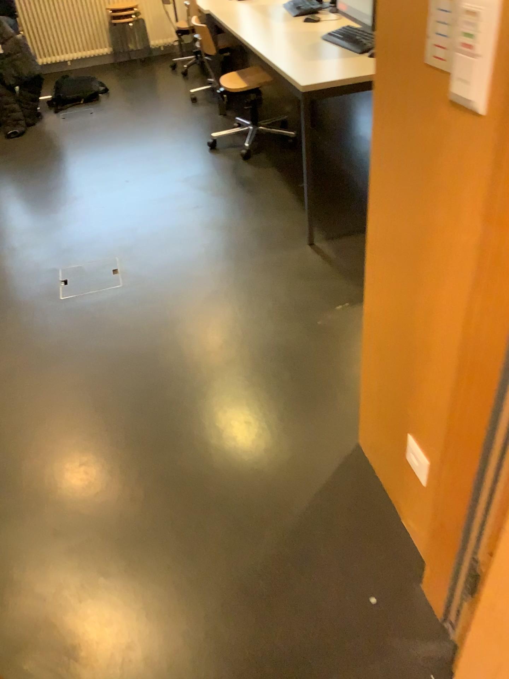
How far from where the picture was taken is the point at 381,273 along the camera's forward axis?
1261mm

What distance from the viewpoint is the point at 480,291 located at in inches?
33.6

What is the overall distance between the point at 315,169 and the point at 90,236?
140 centimetres

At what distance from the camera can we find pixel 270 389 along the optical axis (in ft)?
6.48

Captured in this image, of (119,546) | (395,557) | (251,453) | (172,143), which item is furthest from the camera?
(172,143)

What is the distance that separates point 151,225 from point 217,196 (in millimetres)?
458

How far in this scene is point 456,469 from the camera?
3.42ft

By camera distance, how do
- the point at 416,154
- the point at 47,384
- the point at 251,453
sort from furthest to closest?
the point at 47,384
the point at 251,453
the point at 416,154

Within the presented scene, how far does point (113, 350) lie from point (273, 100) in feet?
9.44

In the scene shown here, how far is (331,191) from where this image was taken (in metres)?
3.18

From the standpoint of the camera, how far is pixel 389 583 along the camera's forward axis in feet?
4.57

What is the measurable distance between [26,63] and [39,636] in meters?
4.45

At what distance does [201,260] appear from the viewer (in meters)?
2.72

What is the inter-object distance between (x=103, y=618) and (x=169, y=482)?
413mm

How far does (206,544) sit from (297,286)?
126 cm

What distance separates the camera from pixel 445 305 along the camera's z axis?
1.01 metres

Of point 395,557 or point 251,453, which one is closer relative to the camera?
point 395,557

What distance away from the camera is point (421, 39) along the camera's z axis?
0.90 metres

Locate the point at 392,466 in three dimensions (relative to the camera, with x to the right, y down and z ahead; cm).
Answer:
(37, 36, 149)

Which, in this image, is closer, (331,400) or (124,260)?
(331,400)

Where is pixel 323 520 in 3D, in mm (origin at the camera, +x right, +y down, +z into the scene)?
(193, 517, 1553)

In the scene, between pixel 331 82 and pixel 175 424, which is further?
pixel 331 82

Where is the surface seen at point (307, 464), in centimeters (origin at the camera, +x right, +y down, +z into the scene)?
(16, 40, 171)
